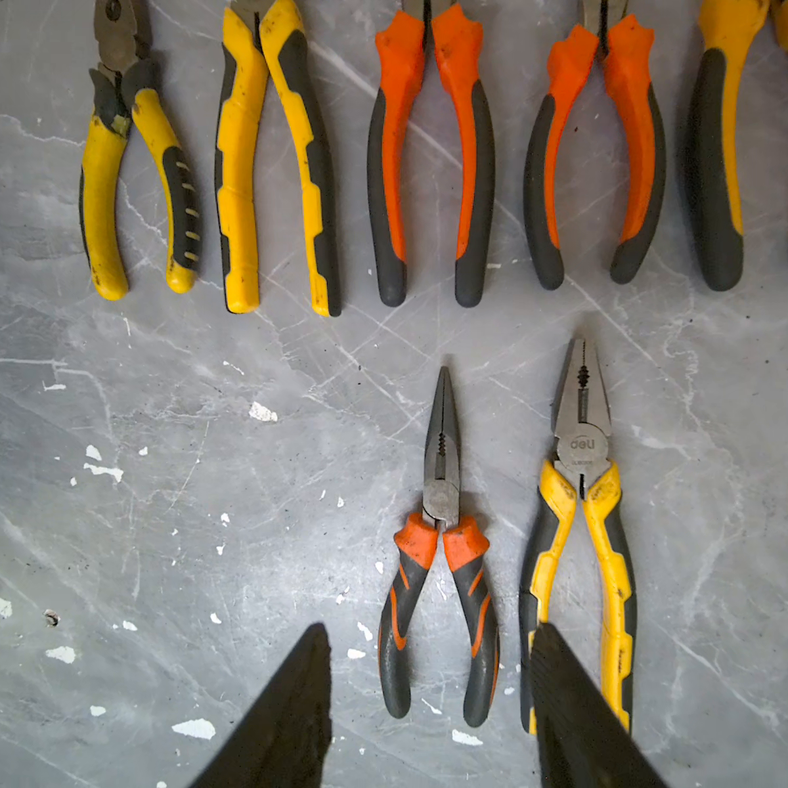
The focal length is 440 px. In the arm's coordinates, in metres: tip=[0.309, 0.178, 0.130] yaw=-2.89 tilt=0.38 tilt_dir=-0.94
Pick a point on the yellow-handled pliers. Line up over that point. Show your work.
Yellow-handled pliers: pixel (125, 75)
Going straight down, the gripper lands at: (459, 487)
Gap right in the image: about -0.153 m
Gap up in the image: about 0.172 m
Image right, in the arm's axes = (cos(yaw), sin(yaw)) = (cos(-2.89), sin(-2.89)) = (-0.969, -0.249)
Image up, in the arm's axes = (-sin(yaw), cos(yaw)) = (0.249, -0.969)
Move = gap right * image right + gap up * image up = -0.153 * (-0.969, -0.249) + 0.172 * (0.249, -0.969) = (0.191, -0.129) m
Target = tip + move = (0.309, 0.178) + (0.191, -0.129) = (0.500, 0.049) m
Distance to move = sqrt(0.191^2 + (-0.129)^2) = 0.230 m
Lined up before the move (within 0.02 m)? 0.230 >= 0.02, so no
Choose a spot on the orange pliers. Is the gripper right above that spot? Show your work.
Orange pliers: pixel (624, 42)
Going straight down, the gripper lands at: (459, 487)
Gap right in the image: about 0.061 m
Gap up in the image: about 0.167 m
Image right, in the arm's axes = (cos(yaw), sin(yaw)) = (cos(-2.89), sin(-2.89)) = (-0.969, -0.249)
Image up, in the arm's axes = (-sin(yaw), cos(yaw)) = (0.249, -0.969)
Move = gap right * image right + gap up * image up = 0.061 * (-0.969, -0.249) + 0.167 * (0.249, -0.969) = (-0.018, -0.177) m
Target = tip + move = (0.309, 0.178) + (-0.018, -0.177) = (0.291, 0.001) m
Distance to move = sqrt((-0.018)^2 + (-0.177)^2) = 0.178 m
Lined up (within 0.02 m)? 0.178 >= 0.02, so no
